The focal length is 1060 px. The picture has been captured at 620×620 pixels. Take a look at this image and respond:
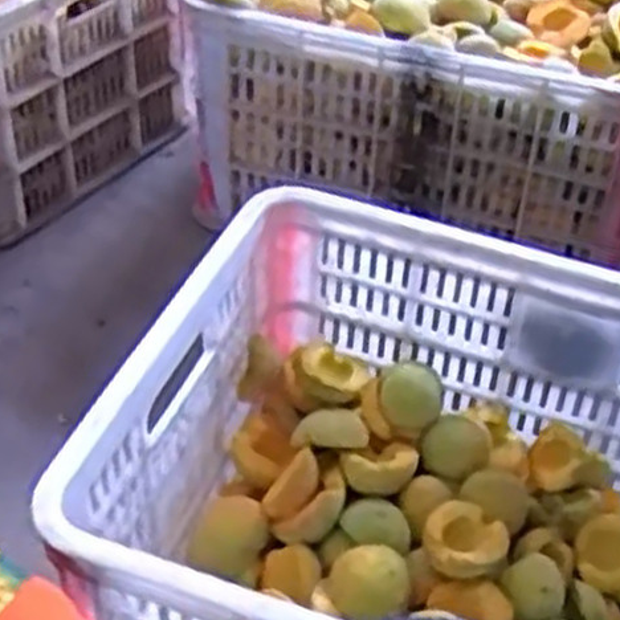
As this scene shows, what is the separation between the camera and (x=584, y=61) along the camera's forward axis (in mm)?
1034

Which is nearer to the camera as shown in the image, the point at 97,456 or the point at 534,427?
the point at 97,456

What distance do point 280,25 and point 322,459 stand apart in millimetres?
415

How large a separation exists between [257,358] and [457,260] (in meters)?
0.191

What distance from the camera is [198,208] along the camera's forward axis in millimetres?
1208

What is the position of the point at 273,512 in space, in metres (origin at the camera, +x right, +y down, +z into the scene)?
(-0.025, 0.148, 0.807)

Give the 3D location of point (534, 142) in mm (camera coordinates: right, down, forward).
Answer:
(215, -160, 993)

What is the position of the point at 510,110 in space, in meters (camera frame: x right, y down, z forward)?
(0.192, -0.191, 0.993)

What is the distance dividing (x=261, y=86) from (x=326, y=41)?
11.5cm

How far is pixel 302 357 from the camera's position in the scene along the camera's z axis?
2.878 feet

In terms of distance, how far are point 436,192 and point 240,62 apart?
240mm

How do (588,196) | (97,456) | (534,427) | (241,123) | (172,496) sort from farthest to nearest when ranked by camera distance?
(241,123) > (588,196) > (534,427) > (172,496) > (97,456)

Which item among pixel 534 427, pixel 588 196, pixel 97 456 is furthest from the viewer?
pixel 588 196

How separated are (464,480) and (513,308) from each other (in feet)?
0.455

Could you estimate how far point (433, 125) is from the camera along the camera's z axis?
101.6 cm

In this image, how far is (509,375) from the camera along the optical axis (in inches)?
33.94

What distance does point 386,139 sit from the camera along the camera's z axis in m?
1.060

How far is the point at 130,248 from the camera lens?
121.7cm

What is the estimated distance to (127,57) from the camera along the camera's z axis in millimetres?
1130

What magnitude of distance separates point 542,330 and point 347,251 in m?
0.166

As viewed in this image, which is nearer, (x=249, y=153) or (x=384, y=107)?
(x=384, y=107)

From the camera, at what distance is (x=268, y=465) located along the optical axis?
2.838 feet
